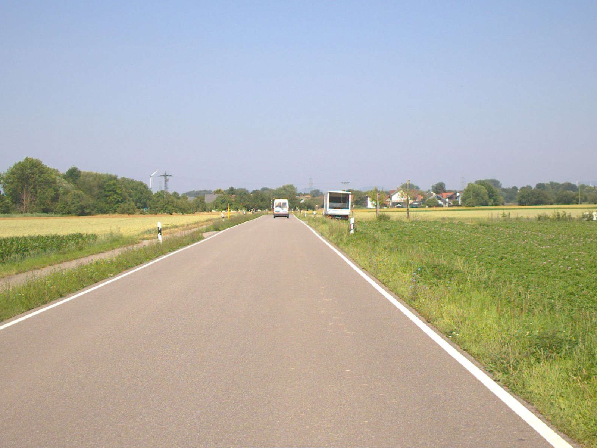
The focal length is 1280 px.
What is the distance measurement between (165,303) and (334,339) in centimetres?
645

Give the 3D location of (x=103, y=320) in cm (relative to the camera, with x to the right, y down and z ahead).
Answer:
(-267, 132, 1750)

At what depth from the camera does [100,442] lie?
8278mm

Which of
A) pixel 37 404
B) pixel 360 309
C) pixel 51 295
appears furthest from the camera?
pixel 51 295

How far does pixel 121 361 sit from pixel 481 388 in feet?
12.5

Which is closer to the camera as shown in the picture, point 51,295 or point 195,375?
point 195,375

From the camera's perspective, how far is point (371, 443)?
8135 mm

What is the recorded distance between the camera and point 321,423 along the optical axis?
8902mm

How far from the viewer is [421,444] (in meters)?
8.26

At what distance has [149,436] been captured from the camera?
330 inches

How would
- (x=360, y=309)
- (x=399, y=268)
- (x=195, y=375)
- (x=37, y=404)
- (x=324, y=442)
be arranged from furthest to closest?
(x=399, y=268)
(x=360, y=309)
(x=195, y=375)
(x=37, y=404)
(x=324, y=442)

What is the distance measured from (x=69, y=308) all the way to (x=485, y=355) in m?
9.25

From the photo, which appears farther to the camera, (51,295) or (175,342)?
(51,295)

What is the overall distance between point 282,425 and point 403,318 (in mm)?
8426

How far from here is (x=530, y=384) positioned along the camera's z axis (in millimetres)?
10460

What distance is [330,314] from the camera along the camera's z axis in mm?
17659

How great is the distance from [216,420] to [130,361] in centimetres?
378

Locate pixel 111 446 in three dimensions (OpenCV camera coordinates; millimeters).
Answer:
(-1190, 1404, 8136)

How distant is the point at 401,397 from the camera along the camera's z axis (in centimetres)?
1007

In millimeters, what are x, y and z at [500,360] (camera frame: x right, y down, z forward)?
(1862, 1254, 11809)

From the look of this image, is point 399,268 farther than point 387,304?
Yes

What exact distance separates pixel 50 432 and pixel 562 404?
3.84m

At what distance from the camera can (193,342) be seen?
14189 millimetres
